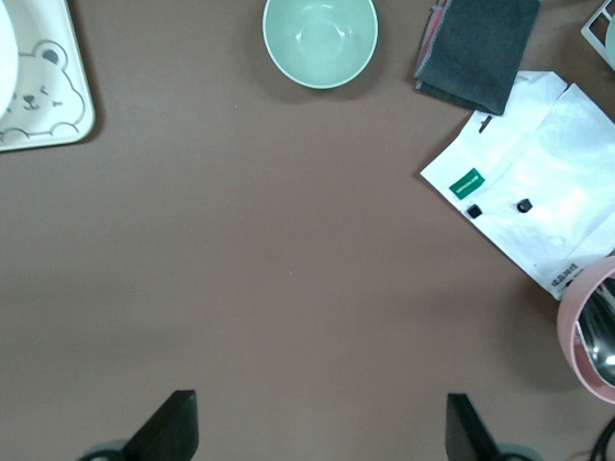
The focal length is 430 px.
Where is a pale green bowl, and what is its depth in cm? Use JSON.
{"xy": [321, 26], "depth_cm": 48.2}
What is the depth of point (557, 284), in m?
0.576
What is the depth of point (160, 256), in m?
0.531
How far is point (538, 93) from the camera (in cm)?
52.1
